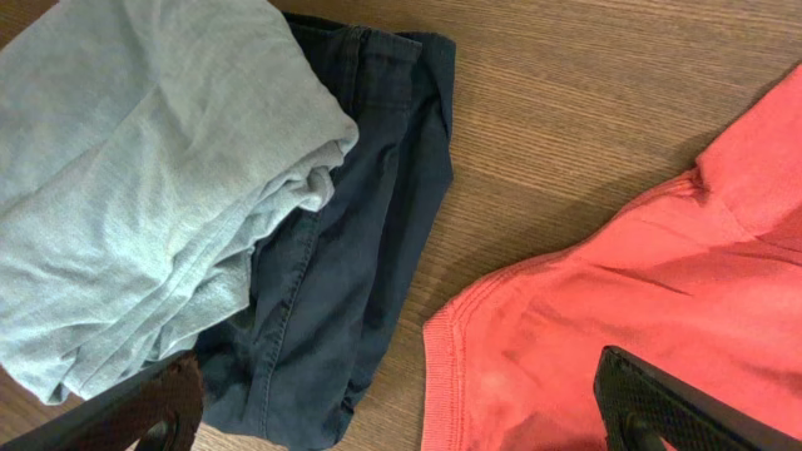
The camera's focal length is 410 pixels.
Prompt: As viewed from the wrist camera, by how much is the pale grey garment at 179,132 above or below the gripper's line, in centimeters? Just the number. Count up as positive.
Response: +3.1

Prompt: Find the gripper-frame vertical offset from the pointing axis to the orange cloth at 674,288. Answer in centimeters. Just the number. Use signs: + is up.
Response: -5.0

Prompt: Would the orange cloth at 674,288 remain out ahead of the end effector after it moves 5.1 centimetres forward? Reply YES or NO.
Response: YES

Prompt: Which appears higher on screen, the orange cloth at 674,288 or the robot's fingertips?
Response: the orange cloth at 674,288

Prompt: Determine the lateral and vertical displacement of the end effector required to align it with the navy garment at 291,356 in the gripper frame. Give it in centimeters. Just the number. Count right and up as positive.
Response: [-5.6, -7.8]

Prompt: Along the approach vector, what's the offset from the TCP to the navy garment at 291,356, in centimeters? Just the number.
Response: 8.6

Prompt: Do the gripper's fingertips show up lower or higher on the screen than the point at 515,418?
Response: higher

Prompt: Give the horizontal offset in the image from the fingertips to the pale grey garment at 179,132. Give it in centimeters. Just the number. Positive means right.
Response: -9.9

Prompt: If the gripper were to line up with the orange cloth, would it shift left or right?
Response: right

